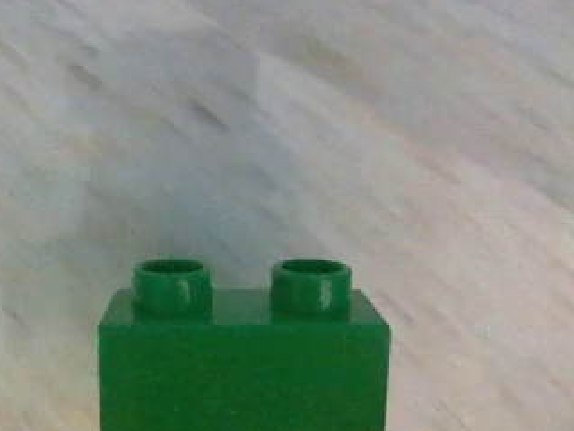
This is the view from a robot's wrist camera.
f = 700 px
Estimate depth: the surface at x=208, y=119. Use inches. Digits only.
4.3
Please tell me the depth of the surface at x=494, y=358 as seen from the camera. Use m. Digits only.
0.123
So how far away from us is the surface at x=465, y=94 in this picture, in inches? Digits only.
4.5
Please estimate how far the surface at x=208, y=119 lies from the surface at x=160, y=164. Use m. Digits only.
0.010
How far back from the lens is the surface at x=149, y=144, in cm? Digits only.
10.7
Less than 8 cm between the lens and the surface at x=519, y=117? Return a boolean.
false
